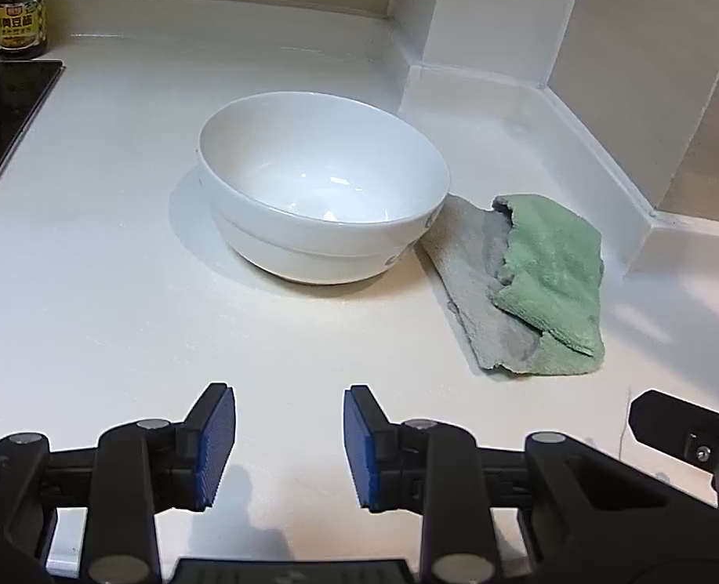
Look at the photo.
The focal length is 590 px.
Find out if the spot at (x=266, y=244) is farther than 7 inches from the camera Yes
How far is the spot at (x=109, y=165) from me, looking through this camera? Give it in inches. ~16 inches
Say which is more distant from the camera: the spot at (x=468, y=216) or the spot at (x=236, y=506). The spot at (x=468, y=216)
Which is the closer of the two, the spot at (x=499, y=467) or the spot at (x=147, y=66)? The spot at (x=499, y=467)
